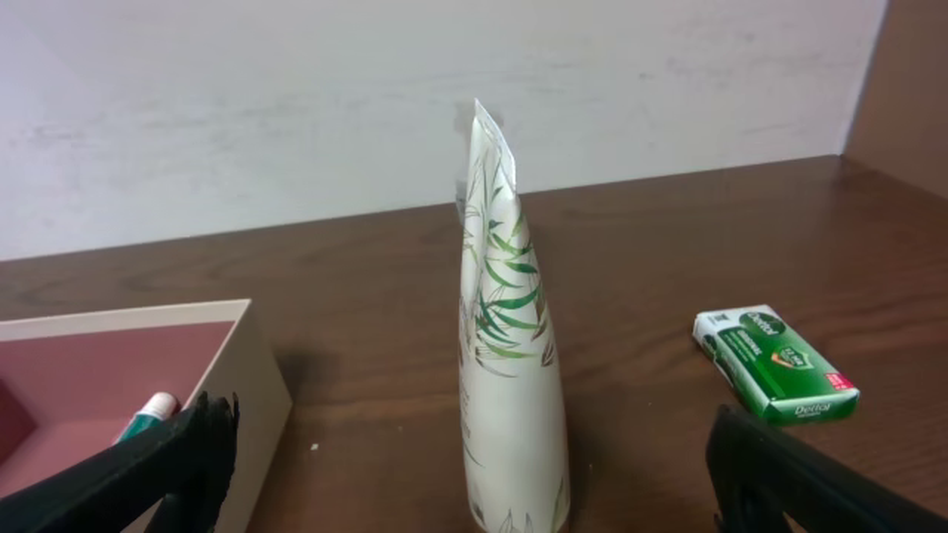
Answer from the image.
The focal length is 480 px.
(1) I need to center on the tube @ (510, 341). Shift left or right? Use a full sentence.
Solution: To line up with the tube @ (510, 341), the gripper must shift right.
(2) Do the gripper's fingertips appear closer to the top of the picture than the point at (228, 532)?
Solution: Yes.
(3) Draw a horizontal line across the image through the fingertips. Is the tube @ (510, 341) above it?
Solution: Yes.
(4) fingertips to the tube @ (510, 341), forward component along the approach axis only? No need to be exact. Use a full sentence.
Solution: The remaining forward travel before the fingers are even with the tube @ (510, 341) is 3 in.
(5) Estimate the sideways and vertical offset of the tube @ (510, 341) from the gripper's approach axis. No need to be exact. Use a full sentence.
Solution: The in-plane displacement from the gripper axis to the tube @ (510, 341) amounts to 1 in to the right and 1 in down.
